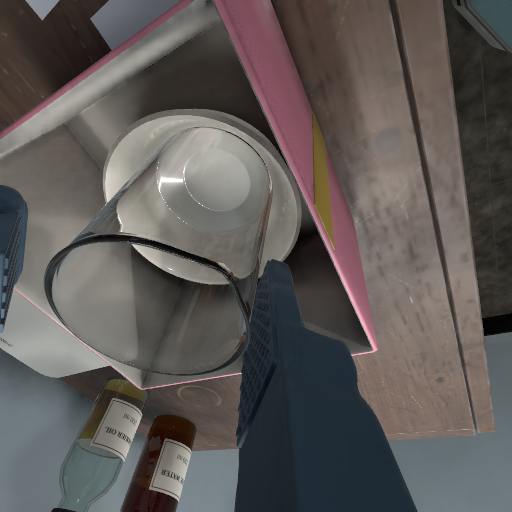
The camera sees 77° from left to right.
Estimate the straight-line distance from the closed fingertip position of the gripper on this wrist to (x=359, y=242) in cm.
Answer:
10.3

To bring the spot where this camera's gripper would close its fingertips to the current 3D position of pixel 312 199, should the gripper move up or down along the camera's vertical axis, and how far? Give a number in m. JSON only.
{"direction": "up", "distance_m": 0.031}

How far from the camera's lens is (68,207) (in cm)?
17.1

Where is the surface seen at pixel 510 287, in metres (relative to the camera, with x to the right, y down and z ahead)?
(0.983, 0.122, 1.245)

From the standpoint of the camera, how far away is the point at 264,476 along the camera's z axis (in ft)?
0.200

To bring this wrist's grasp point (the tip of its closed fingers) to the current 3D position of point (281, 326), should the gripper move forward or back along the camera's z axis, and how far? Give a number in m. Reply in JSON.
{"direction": "back", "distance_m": 0.059}

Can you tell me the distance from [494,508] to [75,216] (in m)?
1.345

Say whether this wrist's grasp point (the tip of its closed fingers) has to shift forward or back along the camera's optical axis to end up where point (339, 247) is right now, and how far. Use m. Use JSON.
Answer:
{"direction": "back", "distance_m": 0.028}

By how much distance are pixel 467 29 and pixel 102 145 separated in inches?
37.88

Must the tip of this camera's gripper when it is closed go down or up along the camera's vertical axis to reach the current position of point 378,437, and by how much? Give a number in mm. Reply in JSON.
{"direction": "down", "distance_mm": 19}

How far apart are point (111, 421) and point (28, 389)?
12.3 cm

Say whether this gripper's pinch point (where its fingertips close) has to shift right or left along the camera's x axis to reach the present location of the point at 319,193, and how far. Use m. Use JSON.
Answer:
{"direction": "right", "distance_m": 0.021}

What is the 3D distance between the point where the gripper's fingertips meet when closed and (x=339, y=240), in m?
0.044

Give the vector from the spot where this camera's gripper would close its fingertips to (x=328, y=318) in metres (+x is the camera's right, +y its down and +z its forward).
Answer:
(0.035, 0.015, 0.011)

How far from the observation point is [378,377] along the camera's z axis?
12.32 inches

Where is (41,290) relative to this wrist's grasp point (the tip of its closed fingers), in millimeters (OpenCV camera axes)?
(-97, 1, 2)

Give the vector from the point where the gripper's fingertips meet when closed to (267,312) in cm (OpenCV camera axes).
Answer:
(0.4, 0.3, -4.2)

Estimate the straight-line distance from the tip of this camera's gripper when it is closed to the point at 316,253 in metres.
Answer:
0.067

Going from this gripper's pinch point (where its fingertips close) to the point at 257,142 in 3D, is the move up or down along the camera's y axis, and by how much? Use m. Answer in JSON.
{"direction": "up", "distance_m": 0.062}

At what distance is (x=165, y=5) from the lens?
0.147 m
